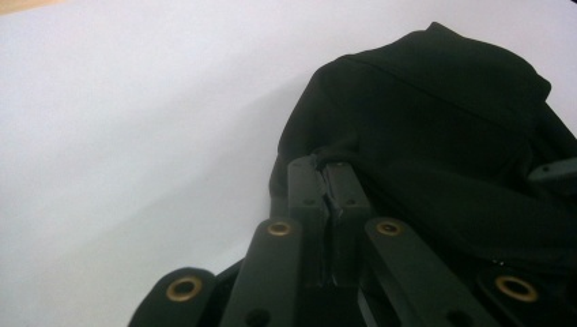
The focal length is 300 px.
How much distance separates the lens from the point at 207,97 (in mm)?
212

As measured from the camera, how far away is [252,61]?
0.236 m

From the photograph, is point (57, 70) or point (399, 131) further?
point (57, 70)

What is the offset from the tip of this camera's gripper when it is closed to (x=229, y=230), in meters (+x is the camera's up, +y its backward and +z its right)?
(-0.030, -0.053, -0.043)

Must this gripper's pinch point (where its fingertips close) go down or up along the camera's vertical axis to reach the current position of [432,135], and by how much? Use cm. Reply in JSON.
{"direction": "up", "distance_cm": 2.5}

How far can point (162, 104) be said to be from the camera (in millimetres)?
203

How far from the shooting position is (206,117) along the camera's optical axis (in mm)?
203

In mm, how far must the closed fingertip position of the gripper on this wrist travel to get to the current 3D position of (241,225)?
72

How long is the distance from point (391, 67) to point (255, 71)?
104 mm

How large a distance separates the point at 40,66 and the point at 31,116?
4.5 centimetres

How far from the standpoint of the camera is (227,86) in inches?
8.63

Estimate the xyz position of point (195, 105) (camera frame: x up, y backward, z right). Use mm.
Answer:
(41, -206, -65)

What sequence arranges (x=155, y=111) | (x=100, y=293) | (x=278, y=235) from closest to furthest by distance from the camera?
(x=278, y=235)
(x=100, y=293)
(x=155, y=111)

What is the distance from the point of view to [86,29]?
0.228 metres

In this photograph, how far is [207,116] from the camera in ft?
0.666

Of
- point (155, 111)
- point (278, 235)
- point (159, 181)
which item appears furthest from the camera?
point (155, 111)

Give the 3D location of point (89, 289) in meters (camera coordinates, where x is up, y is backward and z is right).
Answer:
(-0.061, -0.143, -0.097)

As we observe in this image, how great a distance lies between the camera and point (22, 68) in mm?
201

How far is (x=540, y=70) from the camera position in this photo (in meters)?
0.285

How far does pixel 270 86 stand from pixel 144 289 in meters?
0.156

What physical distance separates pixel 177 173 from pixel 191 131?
0.105ft

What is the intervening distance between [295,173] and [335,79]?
101 millimetres

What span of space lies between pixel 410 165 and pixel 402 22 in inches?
7.50

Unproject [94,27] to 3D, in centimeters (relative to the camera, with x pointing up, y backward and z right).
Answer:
(10.7, -23.0, -15.2)

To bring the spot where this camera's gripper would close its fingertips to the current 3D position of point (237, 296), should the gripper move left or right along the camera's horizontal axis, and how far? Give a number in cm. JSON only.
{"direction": "left", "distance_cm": 1.9}

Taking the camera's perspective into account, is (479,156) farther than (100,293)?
Yes

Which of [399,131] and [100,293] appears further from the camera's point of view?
[399,131]
